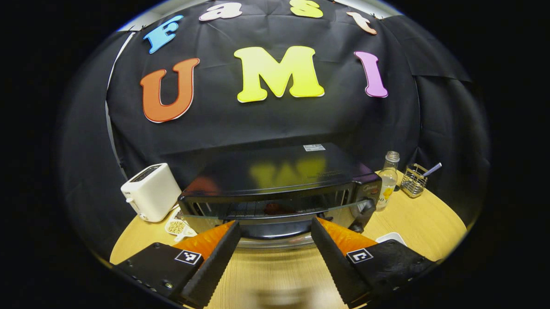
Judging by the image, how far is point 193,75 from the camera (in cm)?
42.0

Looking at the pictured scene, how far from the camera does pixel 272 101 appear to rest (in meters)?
0.49

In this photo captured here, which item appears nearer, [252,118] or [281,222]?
[281,222]

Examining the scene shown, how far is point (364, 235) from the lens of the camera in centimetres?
23.4

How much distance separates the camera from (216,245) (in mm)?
85

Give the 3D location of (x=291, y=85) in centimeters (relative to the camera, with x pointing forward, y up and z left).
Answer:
(47.9, 28.3, -6.0)

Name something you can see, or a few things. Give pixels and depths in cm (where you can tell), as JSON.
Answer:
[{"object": "glass bottle", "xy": [388, 178]}, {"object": "oven door", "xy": [278, 223], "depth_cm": 15.1}, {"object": "white toaster", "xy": [150, 192]}, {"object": "wire holder", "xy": [414, 180]}, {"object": "desk", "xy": [413, 220]}, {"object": "small dish", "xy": [177, 226], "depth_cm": 28.8}]

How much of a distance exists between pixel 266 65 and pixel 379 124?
0.55 metres

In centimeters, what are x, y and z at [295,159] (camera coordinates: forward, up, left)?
(26.9, -1.1, -3.7)

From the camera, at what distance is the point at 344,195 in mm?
188

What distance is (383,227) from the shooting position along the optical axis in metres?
0.23

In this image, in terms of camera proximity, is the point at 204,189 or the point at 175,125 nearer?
the point at 204,189

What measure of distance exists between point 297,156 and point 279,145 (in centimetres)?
23.6

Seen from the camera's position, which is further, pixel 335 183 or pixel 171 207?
pixel 171 207

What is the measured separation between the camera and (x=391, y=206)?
0.29 metres

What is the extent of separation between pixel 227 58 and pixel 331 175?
22.32 inches

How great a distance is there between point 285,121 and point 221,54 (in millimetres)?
406

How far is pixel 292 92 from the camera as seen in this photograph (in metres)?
0.48
